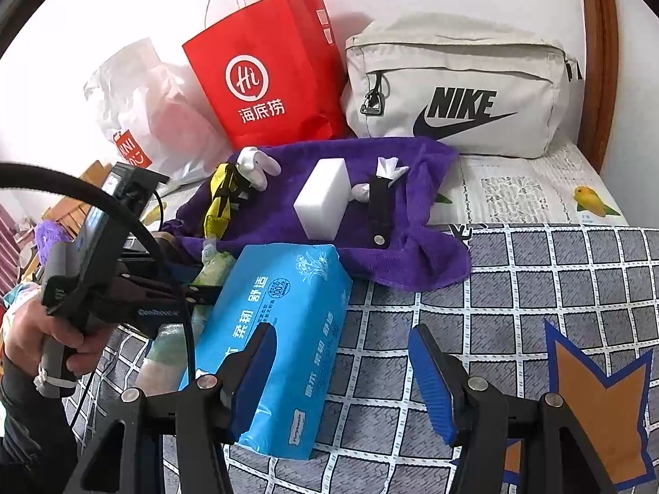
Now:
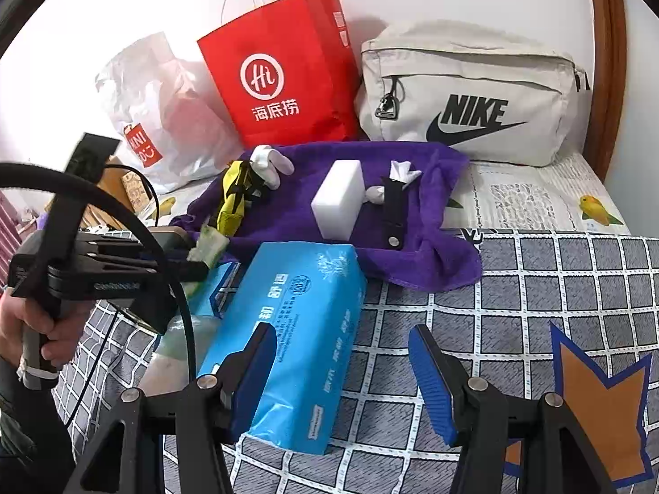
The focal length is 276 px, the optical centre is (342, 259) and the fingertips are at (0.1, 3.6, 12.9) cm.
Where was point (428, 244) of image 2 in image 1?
[413, 242]
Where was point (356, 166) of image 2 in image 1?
[340, 164]
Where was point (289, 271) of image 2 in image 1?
[269, 273]
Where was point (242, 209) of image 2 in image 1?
[228, 212]
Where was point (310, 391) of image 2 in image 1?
[290, 396]
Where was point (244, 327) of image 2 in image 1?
[225, 331]
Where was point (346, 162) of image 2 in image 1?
[330, 160]
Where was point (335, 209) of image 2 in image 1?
[318, 209]
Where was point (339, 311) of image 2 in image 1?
[319, 314]
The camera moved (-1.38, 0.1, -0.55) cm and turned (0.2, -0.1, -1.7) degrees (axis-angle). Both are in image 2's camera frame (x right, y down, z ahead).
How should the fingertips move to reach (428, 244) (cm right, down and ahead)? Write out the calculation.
Same point in image 1: (413, 242)
Lens distortion: too large to triangulate
Estimated depth ≈ 21.6 cm
Right of the camera ≈ 7.0 cm
Down from the camera ≈ -1.2 cm
From the fingertips = (right, down, depth) - fingertips = (7.0, -1.2, 21.6) - (0.1, 3.6, 12.9) = (6.9, -4.8, 8.7) cm
Between the fingers? no
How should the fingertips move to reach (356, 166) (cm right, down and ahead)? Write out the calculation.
Same point in image 1: (340, 164)
Lens distortion: small
With the camera's turn undone = (340, 164) rotated by (-0.2, 0.1, 1.7) degrees = (343, 165)
Parallax in x = 343 - 356 = -13 px
Pixels from centre = 343 - 342 = 1 px
Depth = (focal length · move right - pixels from centre · move ahead) / parallax = (276 · (-1.38) - 1 · (-0.55)) / (-13) = (-380.88 - (-0.55)) / (-13) = -380.33 / (-13) = 29.3 cm
Right of the camera ≈ 1.5 cm
Down from the camera ≈ -10.3 cm
From the fingertips = (right, down, depth) - fingertips = (1.5, -10.3, 29.3) - (0.1, 3.6, 12.9) = (1.4, -13.9, 16.4) cm
Between the fingers? no
